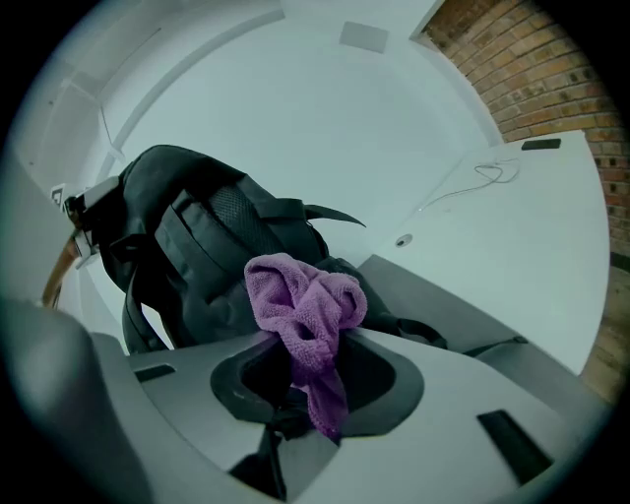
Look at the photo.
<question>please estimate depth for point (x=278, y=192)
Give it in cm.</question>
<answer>49.8 cm</answer>
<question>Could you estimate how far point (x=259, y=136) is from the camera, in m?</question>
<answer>0.445 m</answer>
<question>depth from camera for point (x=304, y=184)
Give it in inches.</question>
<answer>19.7 in</answer>
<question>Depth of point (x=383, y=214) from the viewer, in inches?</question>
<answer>21.3 in</answer>
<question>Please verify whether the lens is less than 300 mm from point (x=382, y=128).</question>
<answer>nope</answer>
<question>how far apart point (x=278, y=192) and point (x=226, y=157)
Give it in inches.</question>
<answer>9.8 in</answer>
